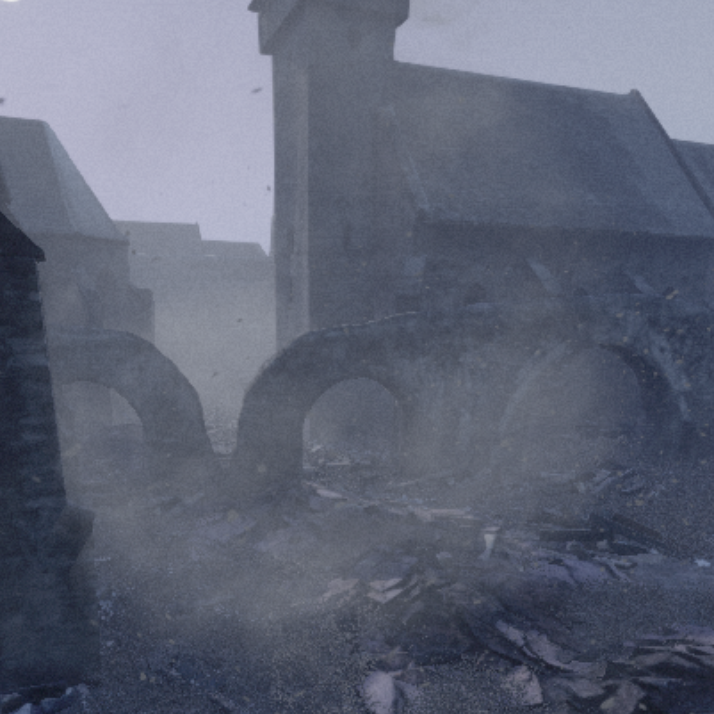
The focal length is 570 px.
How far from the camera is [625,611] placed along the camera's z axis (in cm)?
825

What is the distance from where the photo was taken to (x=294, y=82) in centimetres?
2015

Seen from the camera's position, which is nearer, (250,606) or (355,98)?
(250,606)

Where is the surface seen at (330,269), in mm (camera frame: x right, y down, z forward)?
(-1049, -2797, 19740)

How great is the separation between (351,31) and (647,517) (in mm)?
16625

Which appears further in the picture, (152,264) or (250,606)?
(152,264)

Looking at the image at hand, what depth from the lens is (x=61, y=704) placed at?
18.3 ft

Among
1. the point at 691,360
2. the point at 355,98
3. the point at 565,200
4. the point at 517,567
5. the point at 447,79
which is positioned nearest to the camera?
the point at 517,567

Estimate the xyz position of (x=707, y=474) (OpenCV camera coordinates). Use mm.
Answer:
(8818, 3157, 15808)

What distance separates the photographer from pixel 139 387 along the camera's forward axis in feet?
41.3

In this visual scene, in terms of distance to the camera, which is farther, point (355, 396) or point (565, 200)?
point (565, 200)

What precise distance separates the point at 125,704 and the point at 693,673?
19.3 ft

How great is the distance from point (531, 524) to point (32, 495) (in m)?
9.41

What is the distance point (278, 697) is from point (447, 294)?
14.9 m

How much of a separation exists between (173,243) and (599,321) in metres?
45.3

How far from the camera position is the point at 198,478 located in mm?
13189

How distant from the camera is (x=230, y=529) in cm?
1060

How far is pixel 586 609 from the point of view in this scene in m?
8.26

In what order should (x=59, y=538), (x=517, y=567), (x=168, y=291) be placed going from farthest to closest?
1. (x=168, y=291)
2. (x=517, y=567)
3. (x=59, y=538)

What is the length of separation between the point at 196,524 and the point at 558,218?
15896 millimetres

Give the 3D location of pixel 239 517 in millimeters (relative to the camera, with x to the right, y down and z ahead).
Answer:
(-2425, 3285, 11074)

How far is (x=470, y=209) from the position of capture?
1929 centimetres

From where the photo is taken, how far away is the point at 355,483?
14.1m
